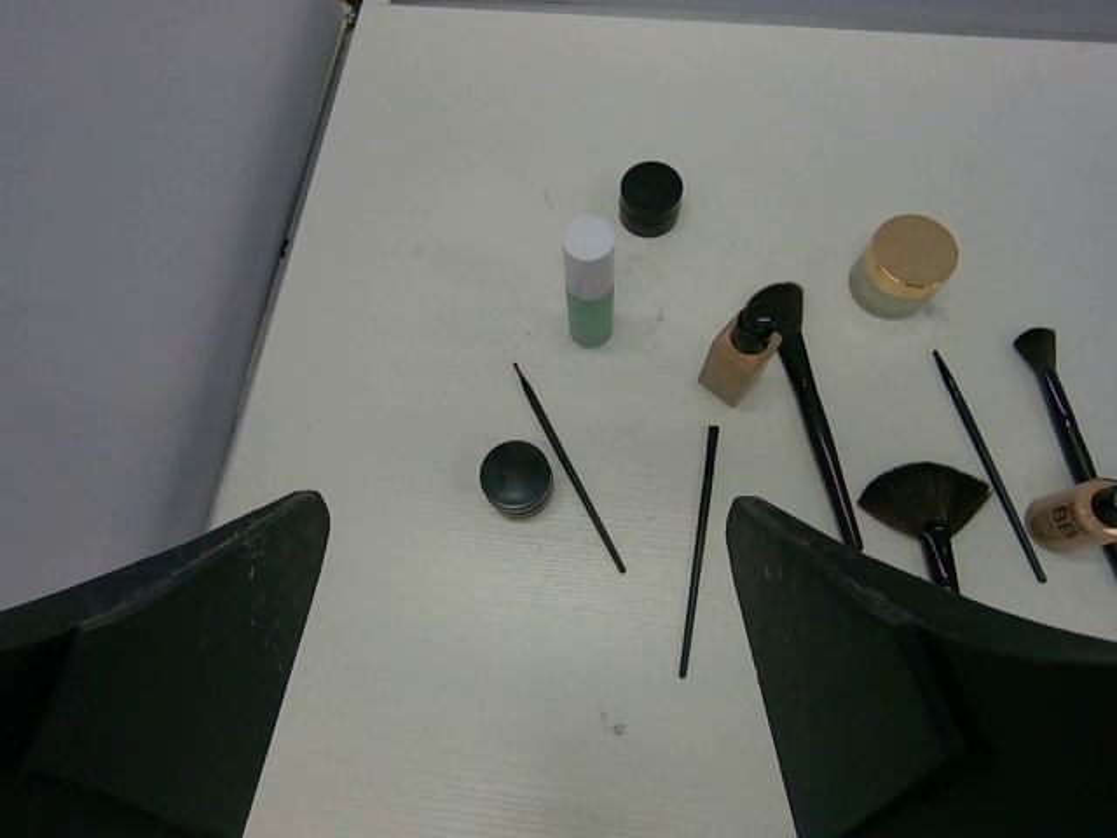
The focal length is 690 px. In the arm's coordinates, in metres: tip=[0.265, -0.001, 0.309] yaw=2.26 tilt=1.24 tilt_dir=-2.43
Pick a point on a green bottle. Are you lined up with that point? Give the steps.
Green bottle: pixel (590, 280)
Going straight down, the gripper lands at: (565, 620)
Error right in the image: about 0.017 m
Error up in the image: about 0.183 m
Image right, in the arm's axes = (cos(yaw), sin(yaw)) = (cos(2.26), sin(2.26)) = (-0.636, 0.772)
Image up, in the arm's axes = (-sin(yaw), cos(yaw)) = (-0.772, -0.636)
Move = error right * image right + error up * image up = 0.017 * (-0.636, 0.772) + 0.183 * (-0.772, -0.636) = (-0.152, -0.103) m
New position = tip + move = (0.265, -0.001) + (-0.152, -0.103) = (0.113, -0.104) m
Length of the move = sqrt((-0.152)^2 + (-0.103)^2) = 0.184 m
Lined up (within 0.02 m)? 0.184 >= 0.02, so no
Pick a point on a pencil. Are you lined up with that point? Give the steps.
Pencil: pixel (571, 470)
Going straight down, the gripper lands at: (565, 620)
Error right in the image: about 0.003 m
Error up in the image: about 0.097 m
Image right, in the arm's axes = (cos(yaw), sin(yaw)) = (cos(2.26), sin(2.26)) = (-0.636, 0.772)
Image up, in the arm's axes = (-sin(yaw), cos(yaw)) = (-0.772, -0.636)
Move = error right * image right + error up * image up = 0.003 * (-0.636, 0.772) + 0.097 * (-0.772, -0.636) = (-0.077, -0.059) m
New position = tip + move = (0.265, -0.001) + (-0.077, -0.059) = (0.188, -0.060) m
Length of the move = sqrt((-0.077)^2 + (-0.059)^2) = 0.097 m
Lined up (within 0.02 m)? 0.097 >= 0.02, so no
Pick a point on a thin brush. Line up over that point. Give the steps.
Thin brush: pixel (990, 468)
Going straight down, the gripper lands at: (565, 620)
Error right in the image: about 0.275 m
Error up in the image: about 0.093 m
Image right, in the arm's axes = (cos(yaw), sin(yaw)) = (cos(2.26), sin(2.26)) = (-0.636, 0.772)
Image up, in the arm's axes = (-sin(yaw), cos(yaw)) = (-0.772, -0.636)
Move = error right * image right + error up * image up = 0.275 * (-0.636, 0.772) + 0.093 * (-0.772, -0.636) = (-0.247, 0.153) m
New position = tip + move = (0.265, -0.001) + (-0.247, 0.153) = (0.018, 0.152) m
Length of the move = sqrt((-0.247)^2 + 0.153^2) = 0.291 m
Lined up already (within 0.02 m)? 0.291 >= 0.02, so no
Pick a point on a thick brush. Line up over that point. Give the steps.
Thick brush: pixel (817, 437)
Going straight down, the gripper lands at: (565, 620)
Error right in the image: about 0.164 m
Error up in the image: about 0.115 m
Image right, in the arm's axes = (cos(yaw), sin(yaw)) = (cos(2.26), sin(2.26)) = (-0.636, 0.772)
Image up, in the arm's axes = (-sin(yaw), cos(yaw)) = (-0.772, -0.636)
Move = error right * image right + error up * image up = 0.164 * (-0.636, 0.772) + 0.115 * (-0.772, -0.636) = (-0.193, 0.053) m
New position = tip + move = (0.265, -0.001) + (-0.193, 0.053) = (0.072, 0.052) m
Length of the move = sqrt((-0.193)^2 + 0.053^2) = 0.200 m
Lined up already (within 0.02 m)? 0.200 >= 0.02, so no
